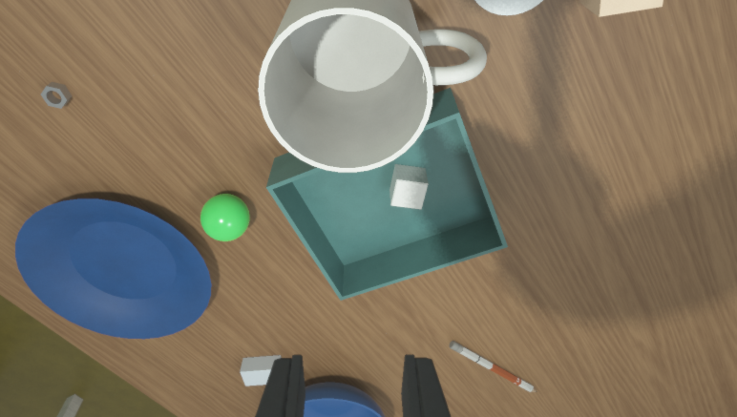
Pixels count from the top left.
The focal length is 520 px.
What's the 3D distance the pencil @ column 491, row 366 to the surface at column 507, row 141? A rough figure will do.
0.27 m.
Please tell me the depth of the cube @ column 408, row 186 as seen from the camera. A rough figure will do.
0.41 m.
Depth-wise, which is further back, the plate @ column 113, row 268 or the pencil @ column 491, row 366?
The pencil.
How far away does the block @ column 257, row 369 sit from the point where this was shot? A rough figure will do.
0.55 m.
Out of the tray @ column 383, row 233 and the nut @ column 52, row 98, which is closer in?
The nut.
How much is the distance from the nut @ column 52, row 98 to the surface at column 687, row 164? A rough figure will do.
0.51 m.
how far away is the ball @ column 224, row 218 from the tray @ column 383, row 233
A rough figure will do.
0.14 m.
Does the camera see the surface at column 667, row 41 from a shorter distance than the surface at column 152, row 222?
Yes.
